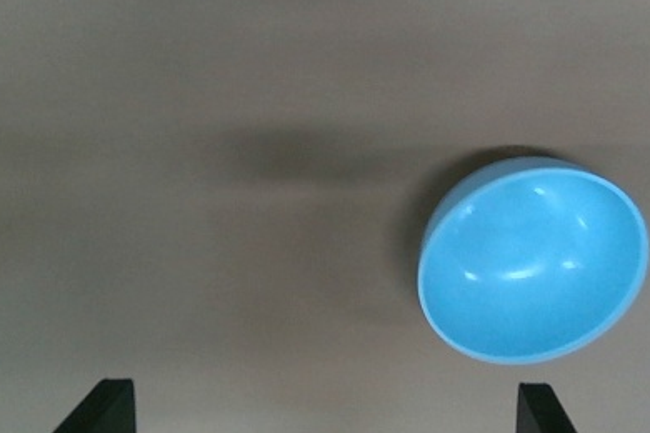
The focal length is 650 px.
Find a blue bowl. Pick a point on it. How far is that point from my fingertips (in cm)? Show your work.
Where the fingertips would meet: at (329, 396), depth ≈ 16.4 cm
Blue bowl: at (537, 245), depth ≈ 41.3 cm
Forward = object depth − fingertip depth = 41.3 − 16.4 = 24.9 cm
Right of the fingertips ≈ 11.7 cm
Down from the fingertips ≈ -0.2 cm
Distance = √(forward² + right² + down²) = √(24.9² + 11.7² + (-0.2)²) = 27.5 cm
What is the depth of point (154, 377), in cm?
44.4
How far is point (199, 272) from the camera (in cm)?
41.0
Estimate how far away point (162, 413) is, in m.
0.460
